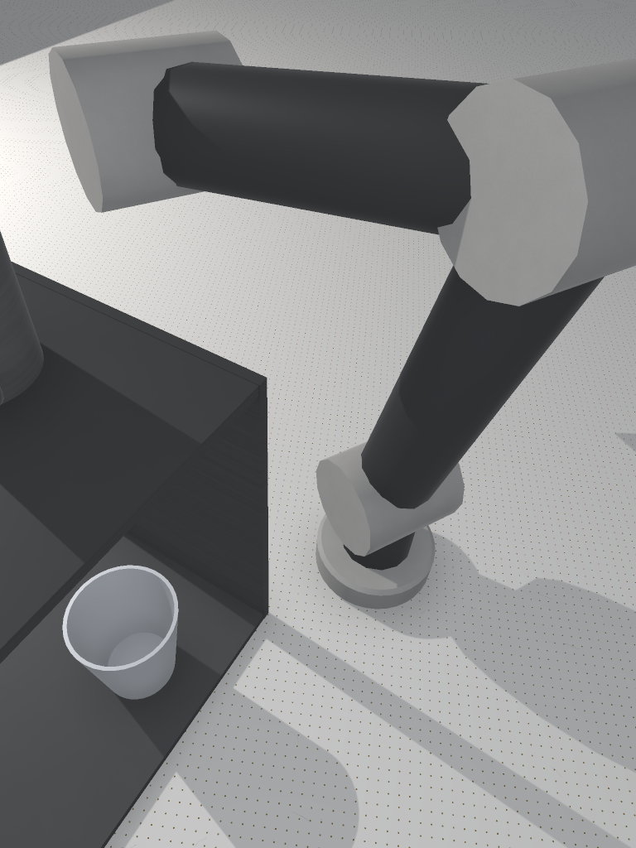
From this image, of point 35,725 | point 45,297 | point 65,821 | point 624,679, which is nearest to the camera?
point 45,297

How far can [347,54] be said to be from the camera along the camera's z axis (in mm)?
1737

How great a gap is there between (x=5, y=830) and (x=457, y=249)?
514mm

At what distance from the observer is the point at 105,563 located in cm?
61.5

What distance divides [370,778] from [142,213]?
94.8 centimetres

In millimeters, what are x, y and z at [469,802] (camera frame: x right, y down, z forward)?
(122, 302, 498)

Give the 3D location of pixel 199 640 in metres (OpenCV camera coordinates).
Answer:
(-0.108, 0.197, 0.567)

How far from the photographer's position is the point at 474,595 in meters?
0.622

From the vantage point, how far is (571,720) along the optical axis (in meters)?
0.545

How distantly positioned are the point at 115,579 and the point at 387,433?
0.839ft

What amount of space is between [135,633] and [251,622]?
10.5 cm

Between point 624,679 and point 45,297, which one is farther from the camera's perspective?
point 624,679

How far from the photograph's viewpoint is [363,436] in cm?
76.0

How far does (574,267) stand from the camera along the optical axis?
245 mm

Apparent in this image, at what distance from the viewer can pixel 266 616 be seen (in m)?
0.595

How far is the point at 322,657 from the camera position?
1.872ft

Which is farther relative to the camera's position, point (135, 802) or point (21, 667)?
point (21, 667)

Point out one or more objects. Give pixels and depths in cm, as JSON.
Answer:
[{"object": "cup", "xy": [125, 629], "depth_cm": 55.4}]
